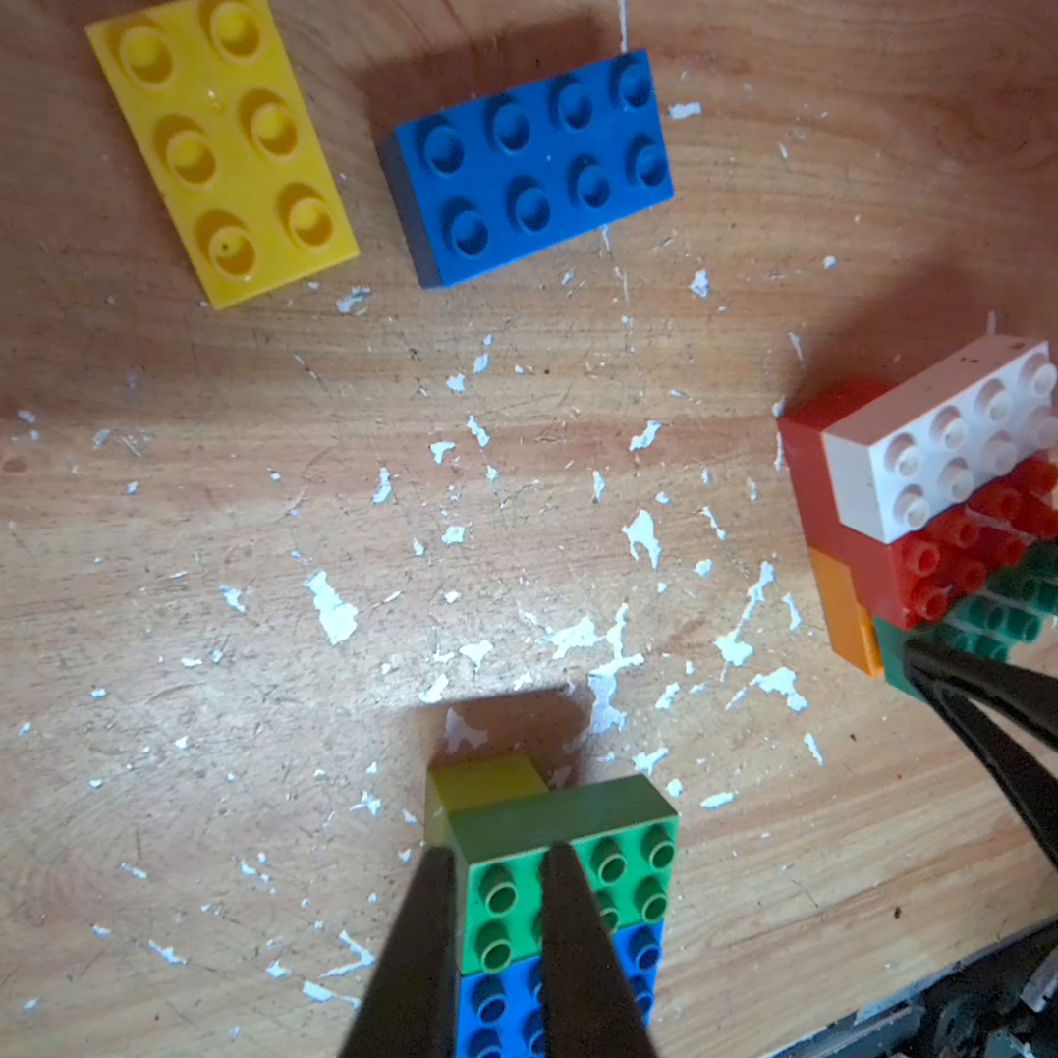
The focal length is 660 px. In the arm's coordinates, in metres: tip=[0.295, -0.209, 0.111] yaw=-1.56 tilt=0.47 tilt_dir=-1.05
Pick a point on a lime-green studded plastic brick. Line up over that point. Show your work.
Lime-green studded plastic brick: pixel (615, 821)
Going straight down, the gripper lands at: (356, 627)
Offset right in the image ≈ 0.059 m
Offset up in the image ≈ -0.051 m
Image right, in the arm's axes = (cos(yaw), sin(yaw)) = (cos(-1.56), sin(-1.56)) = (0.011, -1.000)
Image up, in the arm's axes = (-sin(yaw), cos(yaw)) = (1.000, 0.011)
Move = offset right × image right + offset up × image up = 0.059 × (0.011, -1.000) + (-0.051) × (1.000, 0.011) = (-0.050, -0.060) m
New position = tip + move = (0.295, -0.209) + (-0.050, -0.060) = (0.245, -0.269) m
Length of the move = √((-0.050)² + (-0.060)²) = 0.078 m
Lined up to begin with (within 0.02 m)? 0.078 ≥ 0.02, so no
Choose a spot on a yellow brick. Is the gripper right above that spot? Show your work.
Yellow brick: pixel (195, 64)
Going straight down, the gripper lands at: (356, 627)
Offset right in the image ≈ -0.028 m
Offset up in the image ≈ 0.116 m
Image right, in the arm's axes = (cos(yaw), sin(yaw)) = (cos(-1.56), sin(-1.56)) = (0.011, -1.000)
Image up, in the arm's axes = (-sin(yaw), cos(yaw)) = (1.000, 0.011)
Move = offset right × image right + offset up × image up = -0.028 × (0.011, -1.000) + 0.116 × (1.000, 0.011) = (0.116, 0.029) m
New position = tip + move = (0.295, -0.209) + (0.116, 0.029) = (0.411, -0.180) m
Length of the move = √(0.116² + 0.029²) = 0.120 m
Lined up (within 0.02 m)? 0.120 ≥ 0.02, so no
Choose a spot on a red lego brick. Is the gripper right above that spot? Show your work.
Red lego brick: pixel (916, 576)
Going straight down, the gripper lands at: (356, 627)
Offset right in the image ≈ 0.161 m
Offset up in the image ≈ 0.003 m
Image right, in the arm's axes = (cos(yaw), sin(yaw)) = (cos(-1.56), sin(-1.56)) = (0.011, -1.000)
Image up, in the arm's axes = (-sin(yaw), cos(yaw)) = (1.000, 0.011)
Move = offset right × image right + offset up × image up = 0.161 × (0.011, -1.000) + 0.003 × (1.000, 0.011) = (0.005, -0.161) m
New position = tip + move = (0.295, -0.209) + (0.005, -0.161) = (0.300, -0.370) m
Length of the move = √(0.005² + (-0.161)²) = 0.161 m
Lined up (within 0.02 m)? 0.161 ≥ 0.02, so no
